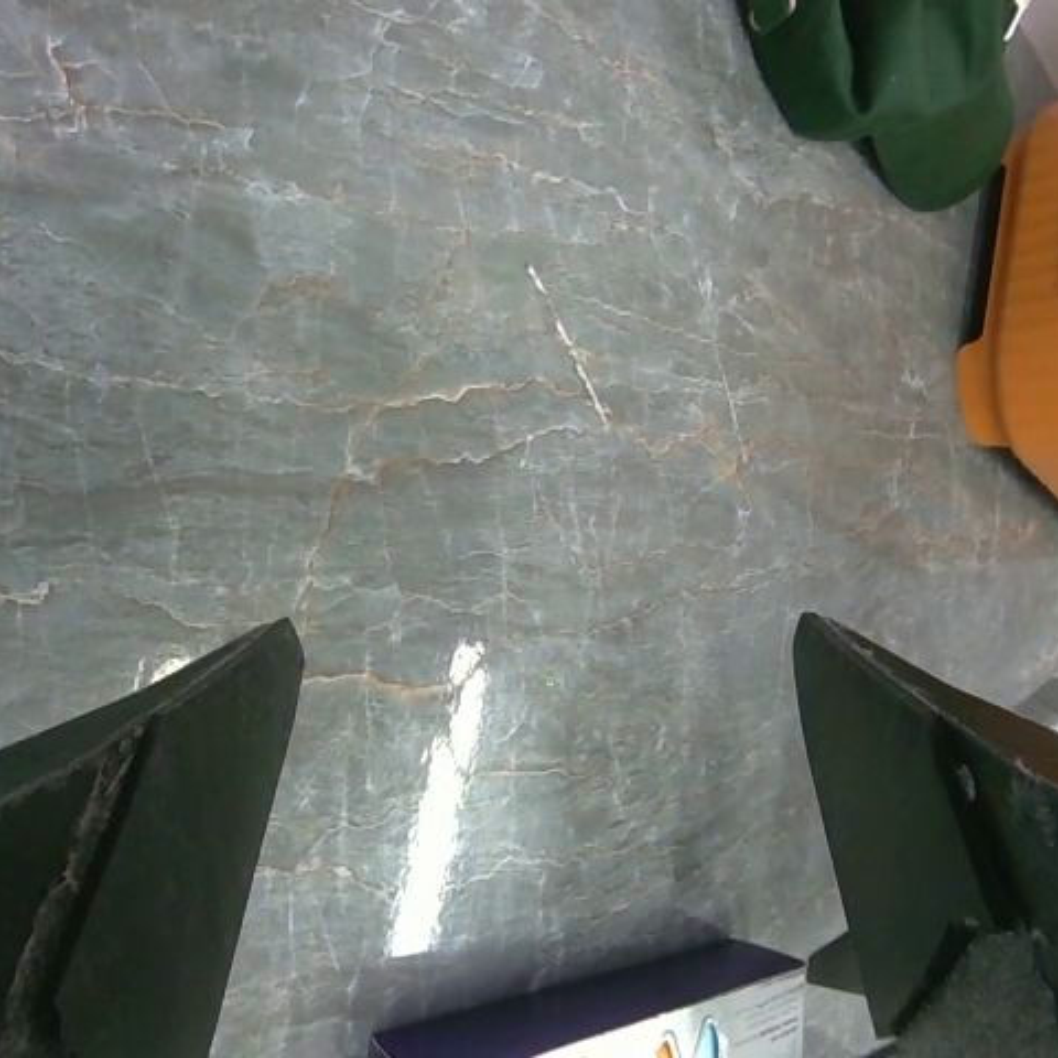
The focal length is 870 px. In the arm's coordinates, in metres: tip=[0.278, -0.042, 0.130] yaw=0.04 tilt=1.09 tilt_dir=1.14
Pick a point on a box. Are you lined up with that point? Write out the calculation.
Box: at (715, 1001)
Going straight down, the gripper lands at: (260, 611)
Gap right in the image ~ 0.159 m
Gap up in the image ~ -0.149 m
Image right, in the arm's axes = (cos(yaw), sin(yaw)) = (cos(0.04), sin(0.04)) = (0.999, 0.040)
Image up, in the arm's axes = (-sin(yaw), cos(yaw)) = (-0.040, 0.999)
Move = gap right * image right + gap up * image up = 0.159 * (0.999, 0.040) + (-0.149) * (-0.040, 0.999) = (0.165, -0.142) m
Target = tip + move = (0.278, -0.042) + (0.165, -0.142) = (0.443, -0.184) m
Length of the move = sqrt(0.165**2 + (-0.142)**2) = 0.218 m
Lined up (within 0.02 m)? 0.218 >= 0.02, so no
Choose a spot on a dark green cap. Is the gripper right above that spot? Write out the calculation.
Dark green cap: at (902, 76)
Going straight down, the gripper lands at: (260, 611)
Gap right in the image ~ 0.261 m
Gap up in the image ~ 0.226 m
Image right, in the arm's axes = (cos(yaw), sin(yaw)) = (cos(0.04), sin(0.04)) = (0.999, 0.040)
Image up, in the arm's axes = (-sin(yaw), cos(yaw)) = (-0.040, 0.999)
Move = gap right * image right + gap up * image up = 0.261 * (0.999, 0.040) + 0.226 * (-0.040, 0.999) = (0.252, 0.236) m
Target = tip + move = (0.278, -0.042) + (0.252, 0.236) = (0.530, 0.194) m
Length of the move = sqrt(0.252**2 + 0.236**2) = 0.345 m
Lined up (within 0.02 m)? 0.345 >= 0.02, so no
